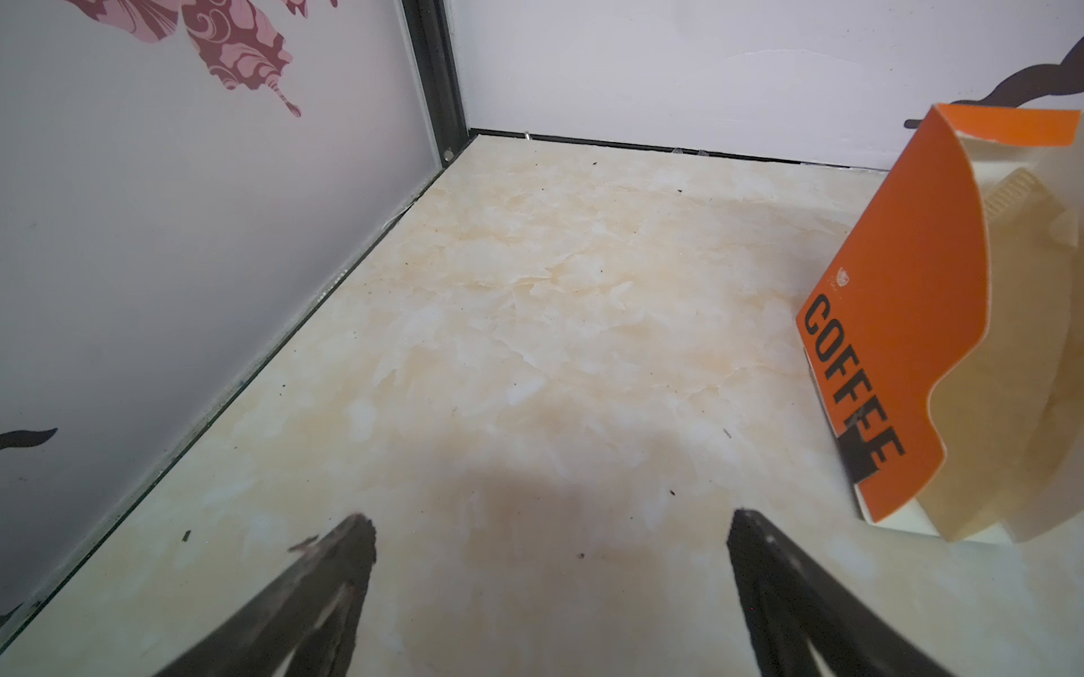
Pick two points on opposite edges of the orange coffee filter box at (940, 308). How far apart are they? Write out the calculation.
Real size ~ 15.8 cm
Opposite edges: (940, 105), (940, 535)
Apparent size = 535 - 105 = 430 px
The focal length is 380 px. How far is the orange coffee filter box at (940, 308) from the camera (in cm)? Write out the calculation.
Depth = focal length * real size / apparent size = 380 * 15.8 / 430 = 14.0 cm
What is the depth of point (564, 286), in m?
0.261
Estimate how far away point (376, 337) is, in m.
0.238
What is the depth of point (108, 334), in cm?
20.9
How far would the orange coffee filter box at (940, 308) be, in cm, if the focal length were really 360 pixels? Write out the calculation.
Depth = focal length * real size / apparent size = 360 * 15.8 / 430 = 13.2 cm
